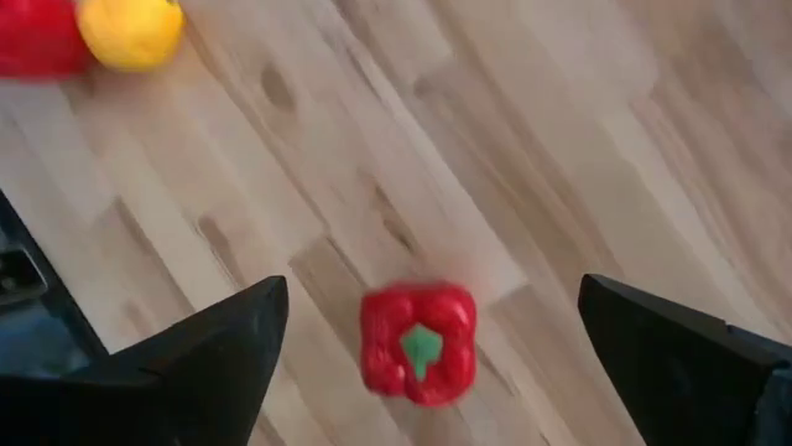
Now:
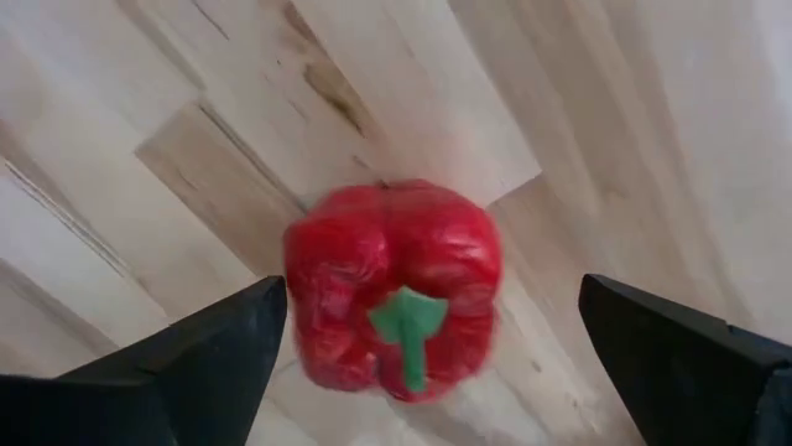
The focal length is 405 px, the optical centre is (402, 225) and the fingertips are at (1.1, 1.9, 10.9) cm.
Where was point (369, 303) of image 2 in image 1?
[400, 335]
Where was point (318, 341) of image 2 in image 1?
[371, 358]
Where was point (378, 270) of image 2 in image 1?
[405, 317]
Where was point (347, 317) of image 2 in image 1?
[388, 343]
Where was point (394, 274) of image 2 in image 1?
[414, 319]
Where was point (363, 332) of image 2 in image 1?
[396, 350]
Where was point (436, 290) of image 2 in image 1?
[436, 329]
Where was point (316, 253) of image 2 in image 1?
[373, 307]
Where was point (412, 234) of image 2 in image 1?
[424, 295]
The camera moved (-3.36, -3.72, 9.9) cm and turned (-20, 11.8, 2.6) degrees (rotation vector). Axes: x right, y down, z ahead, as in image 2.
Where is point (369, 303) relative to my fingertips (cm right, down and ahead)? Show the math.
Match in image 1: (400, 335)
Lens distortion: small
With the camera's turn undone = (400, 335) rotated by (20, -11.8, -2.6) degrees = (318, 193)
Shift in y = 193 - 303 = -110 px
Pixels from centre = 193 - 225 = -32 px
Depth = (focal length * move down - pixels from centre * move ahead) / shift = (405 * (-3.72) - (-32) * 9.9) / (-110) = (-1506.6 - (-316.8)) / (-110) = -1189.8 / (-110) = 10.8 cm
Right of the camera = (x - centre x) * depth / focal length = (369 - 402) * 10.8 / 405 = -0.9 cm
Down from the camera = (y - centre y) * depth / focal length = (303 - 225) * 10.8 / 405 = 2.1 cm
Offset = (right, down, depth) - fingertips = (-0.9, 2.1, 10.8) - (1.1, 1.9, 10.9) = (-2.0, 0.2, -0.1) cm
Between the fingers? yes
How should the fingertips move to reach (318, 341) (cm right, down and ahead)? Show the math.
Match in image 1: (371, 358)
Lens distortion: small
With the camera's turn undone = (371, 358) rotated by (20, -11.8, -2.6) degrees = (290, 217)
Shift in y = 217 - 341 = -124 px
Pixels from centre = 217 - 225 = -8 px
Depth = (focal length * move down - pixels from centre * move ahead) / shift = (405 * (-3.72) - (-8) * 9.9) / (-124) = (-1506.6 - (-79.2)) / (-124) = -1427.4 / (-124) = 11.5 cm
Right of the camera = (x - centre x) * depth / focal length = (318 - 402) * 11.5 / 405 = -2.4 cm
Down from the camera = (y - centre y) * depth / focal length = (341 - 225) * 11.5 / 405 = 3.3 cm
Offset = (right, down, depth) - fingertips = (-2.4, 3.3, 11.5) - (1.1, 1.9, 10.9) = (-3.5, 1.4, 0.6) cm
Between the fingers? maybe
